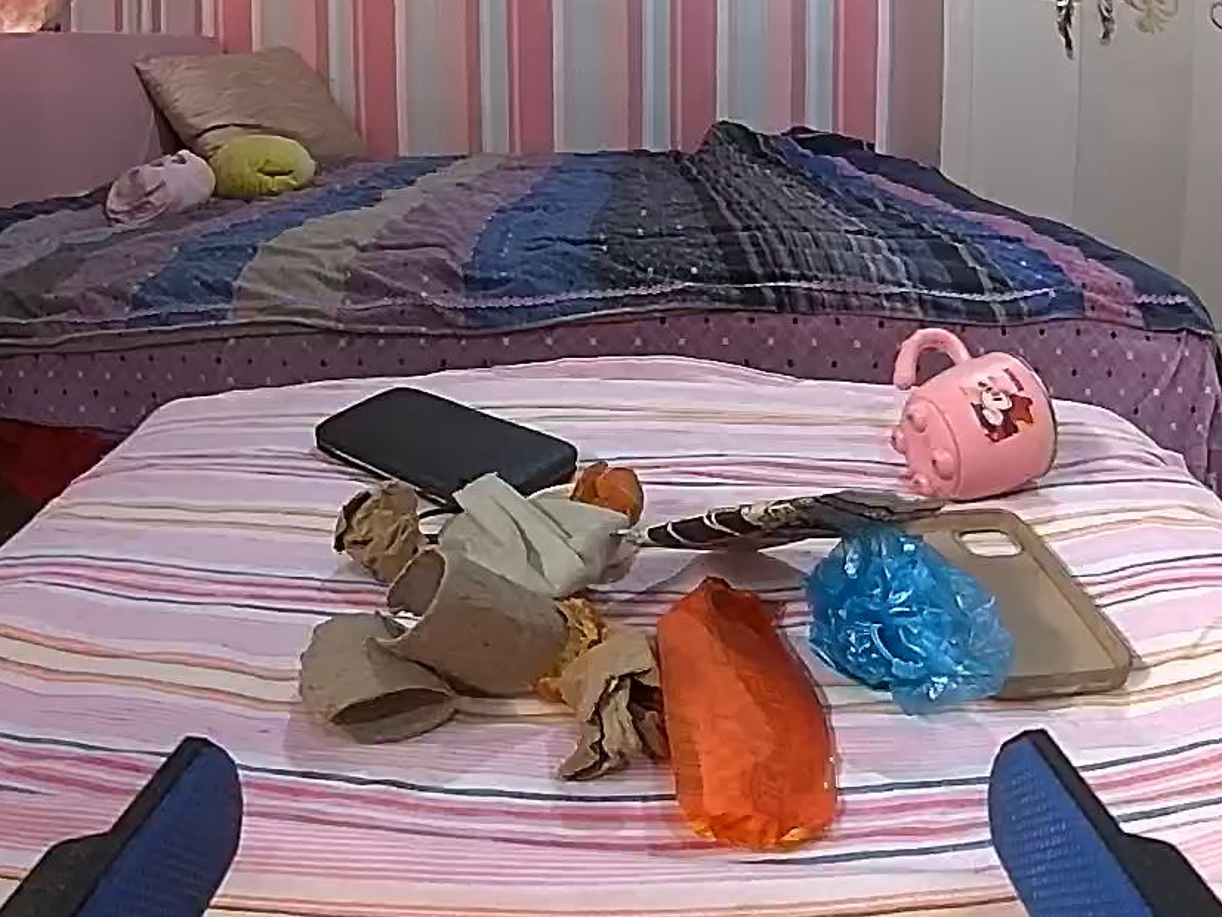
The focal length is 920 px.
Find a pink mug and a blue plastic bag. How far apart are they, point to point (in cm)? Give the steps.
Pink mug: pixel (975, 434), depth: about 45.8 cm
Blue plastic bag: pixel (901, 620), depth: about 31.1 cm
Gap in the image plane: about 11.8 cm
Depth gap = 45.8 - 31.1 = 14.7 cm
Distance = sqrt(gap in the image plane^2 + depth gap^2) = sqrt(11.8^2 + 14.7^2) = 18.9 cm
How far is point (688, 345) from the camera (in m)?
1.038
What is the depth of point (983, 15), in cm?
202.9
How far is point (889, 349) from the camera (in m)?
1.027
